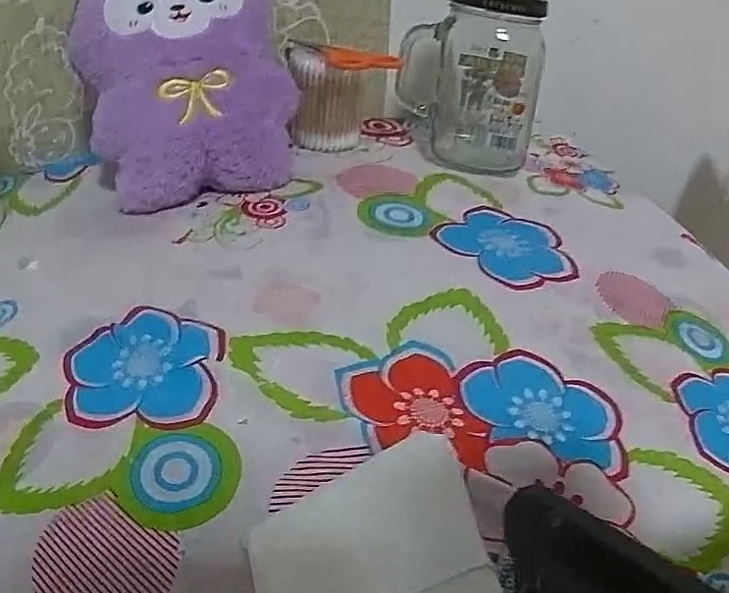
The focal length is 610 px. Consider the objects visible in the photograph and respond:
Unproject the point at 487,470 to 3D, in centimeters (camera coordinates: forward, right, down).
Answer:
(21.7, 4.7, 6.4)

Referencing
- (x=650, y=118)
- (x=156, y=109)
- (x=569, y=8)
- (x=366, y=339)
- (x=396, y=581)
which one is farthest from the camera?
(x=650, y=118)

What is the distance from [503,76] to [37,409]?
0.36 meters

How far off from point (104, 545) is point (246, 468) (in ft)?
0.19

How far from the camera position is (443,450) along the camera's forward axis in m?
0.16

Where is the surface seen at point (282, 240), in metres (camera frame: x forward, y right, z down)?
(0.342, -0.046, -0.033)

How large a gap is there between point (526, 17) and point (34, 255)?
353 millimetres

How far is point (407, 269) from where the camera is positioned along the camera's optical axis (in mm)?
325

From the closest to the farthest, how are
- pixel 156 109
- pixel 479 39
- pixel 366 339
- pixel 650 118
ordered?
pixel 366 339 → pixel 156 109 → pixel 479 39 → pixel 650 118

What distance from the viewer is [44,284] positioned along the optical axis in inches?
11.95

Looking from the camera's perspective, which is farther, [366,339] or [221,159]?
[221,159]

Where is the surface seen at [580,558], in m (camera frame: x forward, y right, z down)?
(0.081, 0.034, 0.038)

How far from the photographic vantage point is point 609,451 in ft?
0.76

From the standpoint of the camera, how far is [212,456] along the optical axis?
21.3 cm

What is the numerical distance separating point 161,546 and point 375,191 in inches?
10.97

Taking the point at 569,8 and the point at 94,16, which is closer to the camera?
the point at 94,16

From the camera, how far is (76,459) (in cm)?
20.7

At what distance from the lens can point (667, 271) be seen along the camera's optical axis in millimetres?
362

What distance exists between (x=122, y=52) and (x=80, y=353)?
20.4cm

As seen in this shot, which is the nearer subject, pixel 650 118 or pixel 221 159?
pixel 221 159

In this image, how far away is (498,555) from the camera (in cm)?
18.8

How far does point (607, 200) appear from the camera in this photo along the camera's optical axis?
1.434ft

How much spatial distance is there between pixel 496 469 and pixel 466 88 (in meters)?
0.29
